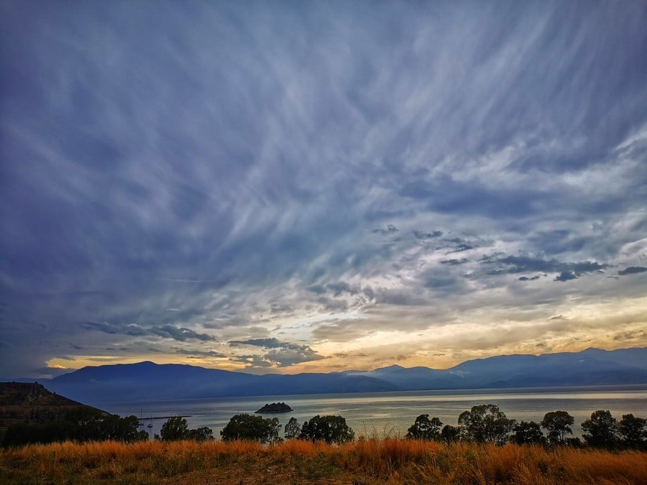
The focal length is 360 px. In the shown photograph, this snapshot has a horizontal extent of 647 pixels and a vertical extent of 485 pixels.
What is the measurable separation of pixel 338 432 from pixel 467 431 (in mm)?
19519

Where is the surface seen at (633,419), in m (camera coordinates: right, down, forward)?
(38.74, 22.09, 44.91)

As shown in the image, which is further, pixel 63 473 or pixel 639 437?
pixel 639 437

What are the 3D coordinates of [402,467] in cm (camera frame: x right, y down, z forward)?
(192, 548, 875)

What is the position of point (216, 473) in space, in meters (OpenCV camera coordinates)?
(-3.00, 6.50, 10.10)

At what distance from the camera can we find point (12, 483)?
8648mm

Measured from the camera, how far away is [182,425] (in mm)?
52969

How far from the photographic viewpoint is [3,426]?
65.6 meters

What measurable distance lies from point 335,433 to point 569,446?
153 ft

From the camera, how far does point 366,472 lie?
30.1 ft

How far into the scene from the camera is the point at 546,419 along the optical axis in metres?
50.9

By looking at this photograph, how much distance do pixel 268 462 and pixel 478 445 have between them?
6.65 metres

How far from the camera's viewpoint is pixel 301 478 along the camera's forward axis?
29.9 ft

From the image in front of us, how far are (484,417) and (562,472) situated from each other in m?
55.0

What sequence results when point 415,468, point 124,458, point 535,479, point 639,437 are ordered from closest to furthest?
point 535,479, point 415,468, point 124,458, point 639,437

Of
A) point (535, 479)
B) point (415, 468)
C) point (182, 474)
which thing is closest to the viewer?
point (535, 479)

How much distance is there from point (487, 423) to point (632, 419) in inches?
663

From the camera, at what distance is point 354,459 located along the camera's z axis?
1022 centimetres

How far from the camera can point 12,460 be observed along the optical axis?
13430 millimetres

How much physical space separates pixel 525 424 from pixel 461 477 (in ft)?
170

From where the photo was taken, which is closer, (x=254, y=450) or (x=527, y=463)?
(x=527, y=463)

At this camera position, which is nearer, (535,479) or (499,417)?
(535,479)

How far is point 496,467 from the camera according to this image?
793cm
